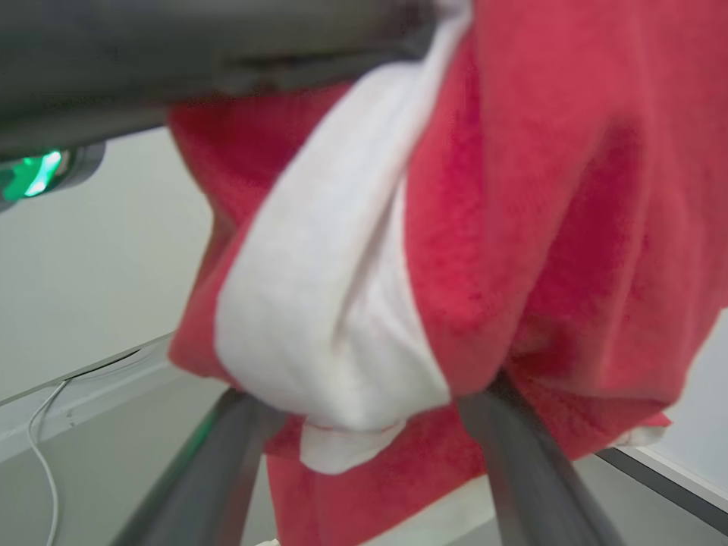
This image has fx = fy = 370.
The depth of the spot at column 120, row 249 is 24.9 in.
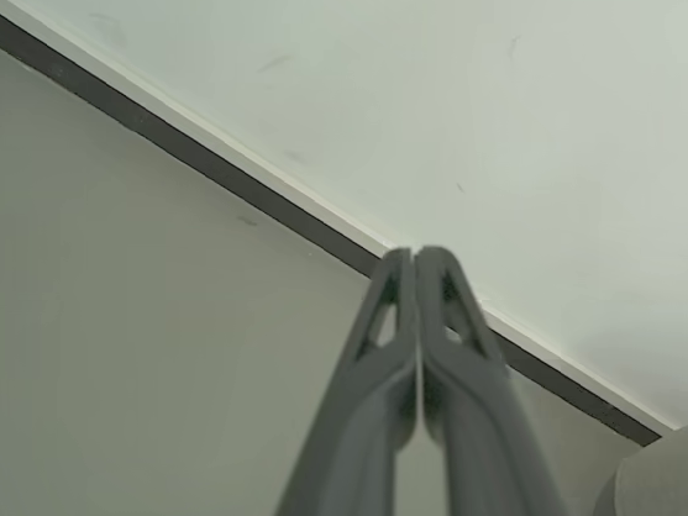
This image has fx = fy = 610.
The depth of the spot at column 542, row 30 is 23.7 in.
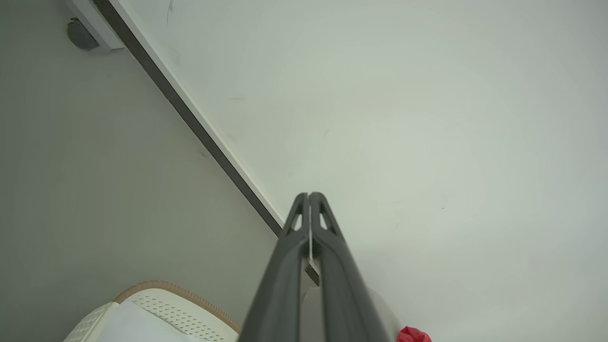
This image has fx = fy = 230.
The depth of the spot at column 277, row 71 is 23.6 in.
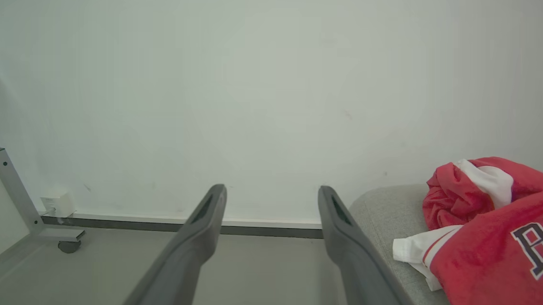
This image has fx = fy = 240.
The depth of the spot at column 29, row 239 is 29.2 in.
